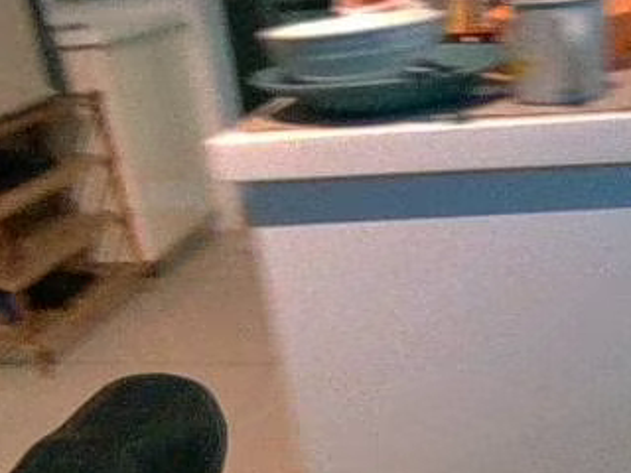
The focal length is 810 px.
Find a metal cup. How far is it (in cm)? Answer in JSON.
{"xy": [557, 46], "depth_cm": 60.6}
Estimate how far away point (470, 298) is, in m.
0.685
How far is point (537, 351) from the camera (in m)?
0.696
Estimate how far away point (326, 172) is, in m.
0.645
